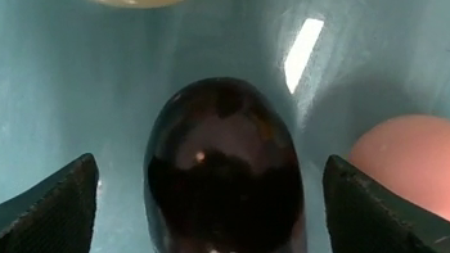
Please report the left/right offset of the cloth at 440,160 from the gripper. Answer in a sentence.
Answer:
This photo doesn't show any cloth.
